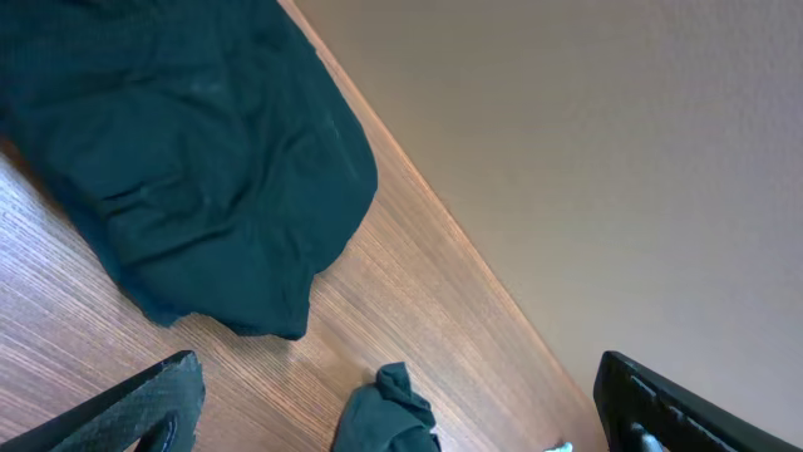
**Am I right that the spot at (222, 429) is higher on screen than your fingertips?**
no

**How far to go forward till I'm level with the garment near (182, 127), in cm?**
around 22.7 centimetres

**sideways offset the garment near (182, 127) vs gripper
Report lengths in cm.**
16.0 centimetres left

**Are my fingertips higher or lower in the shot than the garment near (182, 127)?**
lower

